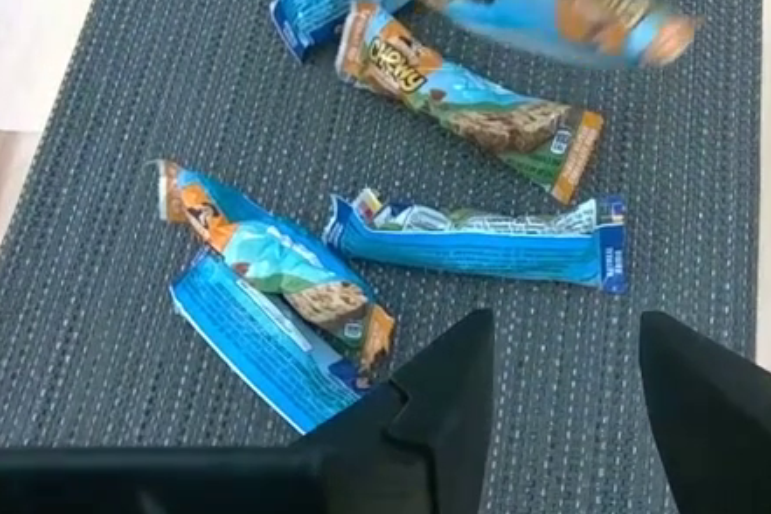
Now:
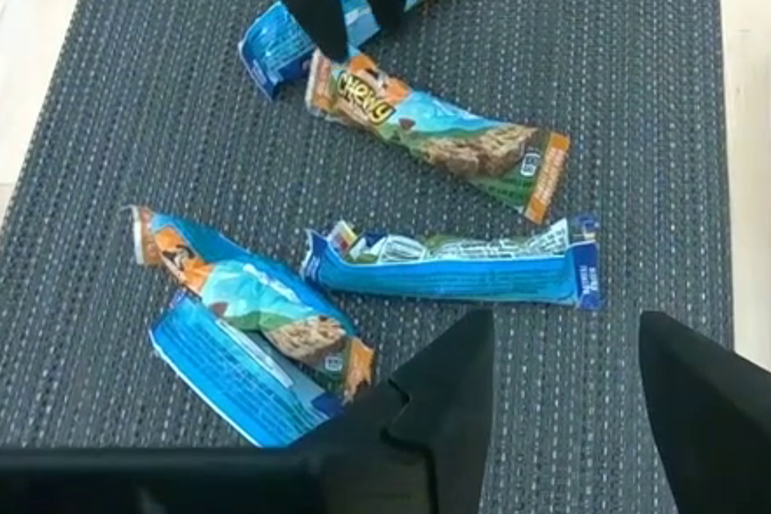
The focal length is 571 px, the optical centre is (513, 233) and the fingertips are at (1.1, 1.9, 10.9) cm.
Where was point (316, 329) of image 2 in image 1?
[338, 294]
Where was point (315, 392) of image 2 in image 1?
[333, 358]
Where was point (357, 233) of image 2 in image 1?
[382, 201]
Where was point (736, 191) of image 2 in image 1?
[767, 182]
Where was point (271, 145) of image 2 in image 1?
[299, 109]
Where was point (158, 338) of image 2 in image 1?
[179, 294]
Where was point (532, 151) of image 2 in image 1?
[564, 128]
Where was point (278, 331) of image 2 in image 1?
[300, 294]
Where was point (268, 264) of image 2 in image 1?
[291, 228]
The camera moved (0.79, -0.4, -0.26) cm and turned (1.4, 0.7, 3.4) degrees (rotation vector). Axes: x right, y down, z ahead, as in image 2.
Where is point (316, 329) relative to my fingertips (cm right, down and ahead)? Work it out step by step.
In image 1: (338, 294)
Lens distortion: small
With the camera's turn undone = (338, 294) rotated by (-1.4, -0.7, -3.4) degrees = (334, 319)
Disparity in x = 334 − 316 = 18 px
Pixels from centre = 334 − 513 = -179 px
Depth = (focal length × move right − pixels from centre × move ahead) / disparity = (571 × 0.79 − (-179) × (-0.26)) / 18 = (451.09 − 46.54) / 18 = 404.55 / 18 = 22.5 cm
Right of the camera = (x − centre x) × depth / focal length = (316 − 513) × 22.5 / 571 = -7.8 cm
Down from the camera = (y − centre y) × depth / focal length = (329 − 233) × 22.5 / 571 = 3.8 cm
Offset = (right, down, depth) − fingertips = (-7.8, 3.8, 22.5) − (1.1, 1.9, 10.9) = (-8.9, 1.9, 11.6) cm
Between the fingers? no
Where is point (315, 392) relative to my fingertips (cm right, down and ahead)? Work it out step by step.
In image 1: (333, 358)
Lens distortion: small
With the camera's turn undone = (333, 358) rotated by (-1.4, -0.7, -3.4) degrees = (332, 384)
Disparity in x = 332 − 315 = 17 px
Pixels from centre = 332 − 513 = -181 px
Depth = (focal length × move right − pixels from centre × move ahead) / disparity = (571 × 0.79 − (-181) × (-0.26)) / 17 = (451.09 − 47.06) / 17 = 404.03 / 17 = 23.8 cm
Right of the camera = (x − centre x) × depth / focal length = (315 − 513) × 23.8 / 571 = -8.3 cm
Down from the camera = (y − centre y) × depth / focal length = (392 − 233) × 23.8 / 571 = 6.6 cm
Offset = (right, down, depth) − fingertips = (-8.3, 6.6, 23.8) − (1.1, 1.9, 10.9) = (-9.4, 4.7, 12.9) cm
Between the fingers? no
